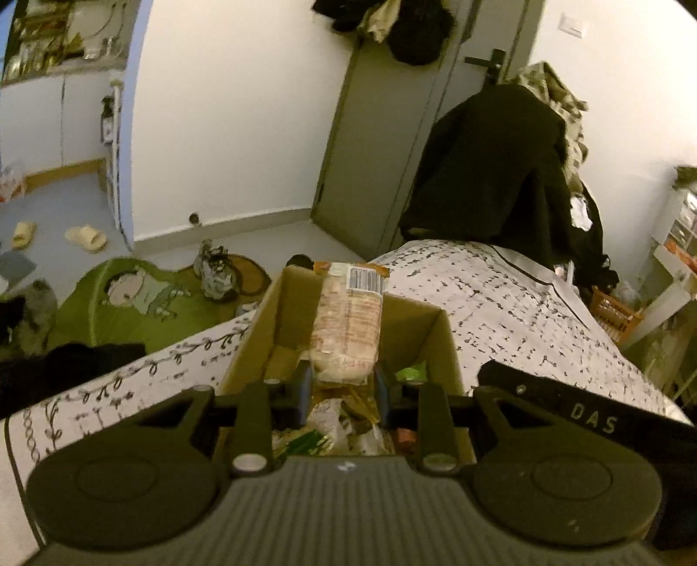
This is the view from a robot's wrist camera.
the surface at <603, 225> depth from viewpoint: 29.4 inches
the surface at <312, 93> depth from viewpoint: 47.4 inches
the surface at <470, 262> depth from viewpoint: 22.0 inches
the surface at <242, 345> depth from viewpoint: 7.8 inches
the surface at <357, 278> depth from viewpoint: 7.0 inches
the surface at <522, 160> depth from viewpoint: 19.0 inches
